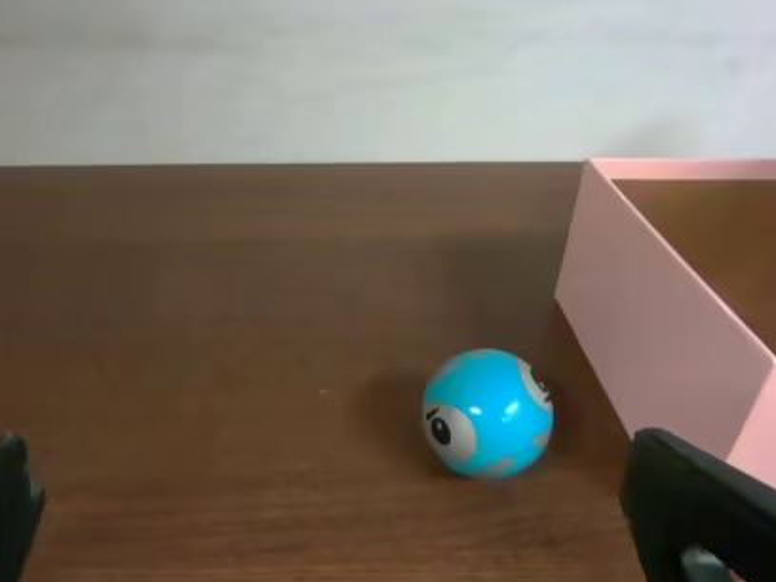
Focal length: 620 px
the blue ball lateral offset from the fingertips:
66 millimetres to the right
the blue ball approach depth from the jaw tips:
136 millimetres
